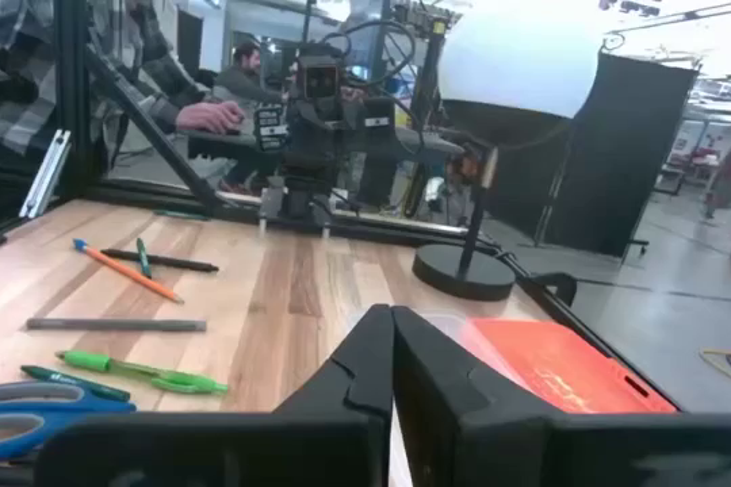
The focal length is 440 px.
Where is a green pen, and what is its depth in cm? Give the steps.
Pixel: (182, 383)
Endpoints: (57, 356), (225, 391)
Span in pixels = √((225 − 57)² + (391 − 356)²) = 172 px
Actual span ≈ 13.7 cm
Distance = focal length × actual span / span in pixels = 440 × 13.7 / 172 = 35.0 cm
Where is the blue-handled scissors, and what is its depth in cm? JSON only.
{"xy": [26, 407], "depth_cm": 28.7}
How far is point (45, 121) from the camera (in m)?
0.696
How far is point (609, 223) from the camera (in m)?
4.035
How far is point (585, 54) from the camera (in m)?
0.520
